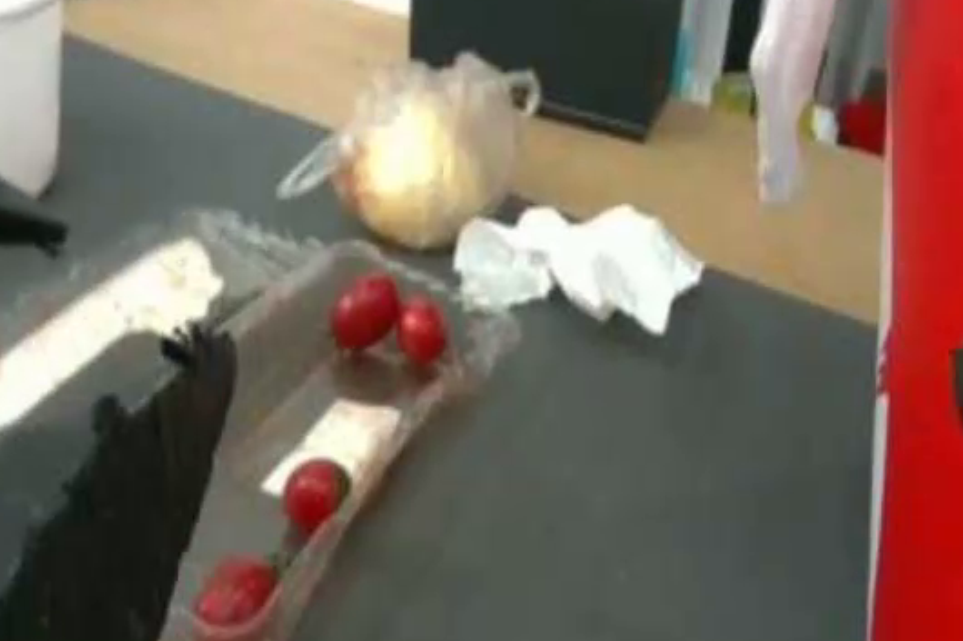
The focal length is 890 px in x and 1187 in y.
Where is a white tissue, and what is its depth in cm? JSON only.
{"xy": [615, 260], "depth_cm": 47.0}
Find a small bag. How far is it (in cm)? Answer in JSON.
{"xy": [420, 160], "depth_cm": 49.3}
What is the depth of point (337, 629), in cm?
29.6
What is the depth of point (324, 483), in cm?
30.5
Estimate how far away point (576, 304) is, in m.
0.475
